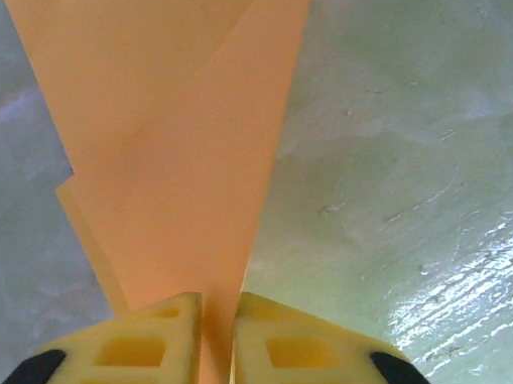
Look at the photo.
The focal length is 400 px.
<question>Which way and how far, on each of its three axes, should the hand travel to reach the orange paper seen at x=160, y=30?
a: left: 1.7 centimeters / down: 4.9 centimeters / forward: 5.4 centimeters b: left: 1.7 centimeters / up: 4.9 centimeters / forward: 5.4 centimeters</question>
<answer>b</answer>
